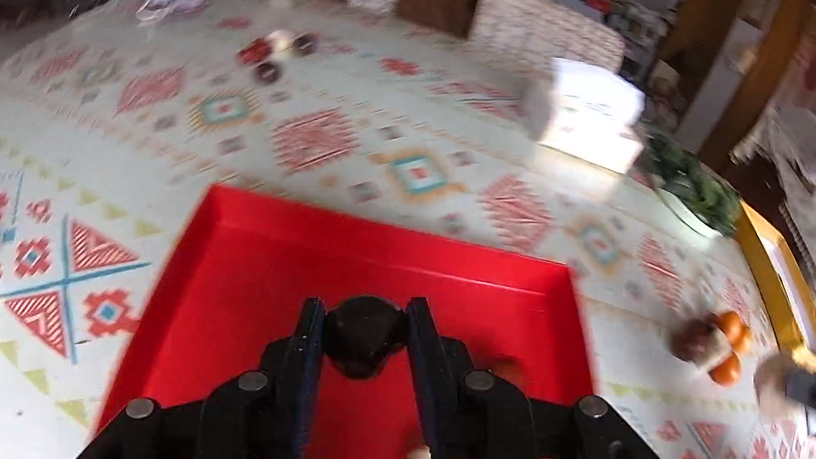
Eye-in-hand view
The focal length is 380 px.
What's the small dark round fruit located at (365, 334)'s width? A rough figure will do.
1 inch.
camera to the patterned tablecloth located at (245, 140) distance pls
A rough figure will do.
12 inches.
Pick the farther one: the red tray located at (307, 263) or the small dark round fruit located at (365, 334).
The red tray.
